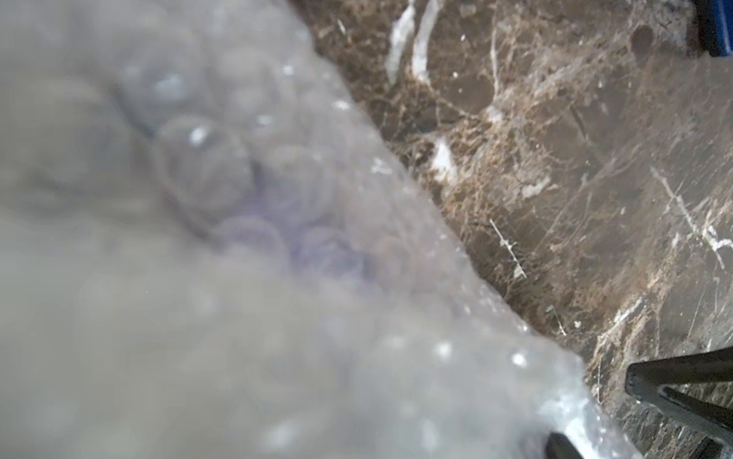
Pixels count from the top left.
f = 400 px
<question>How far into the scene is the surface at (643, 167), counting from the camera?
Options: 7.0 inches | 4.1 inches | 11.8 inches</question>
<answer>7.0 inches</answer>
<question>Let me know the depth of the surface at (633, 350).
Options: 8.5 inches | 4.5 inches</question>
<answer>8.5 inches</answer>
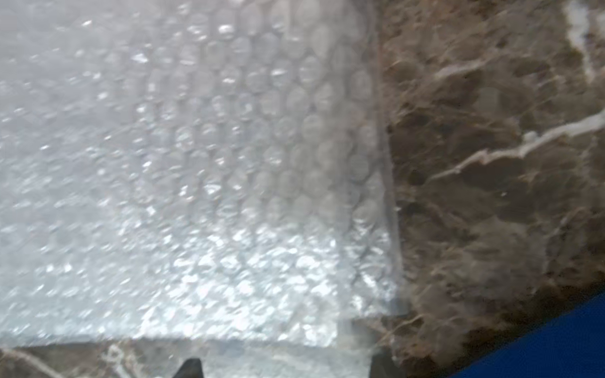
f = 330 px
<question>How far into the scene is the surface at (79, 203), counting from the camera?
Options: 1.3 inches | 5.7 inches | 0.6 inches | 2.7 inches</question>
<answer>5.7 inches</answer>
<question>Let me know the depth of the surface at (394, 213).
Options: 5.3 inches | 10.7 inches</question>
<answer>5.3 inches</answer>
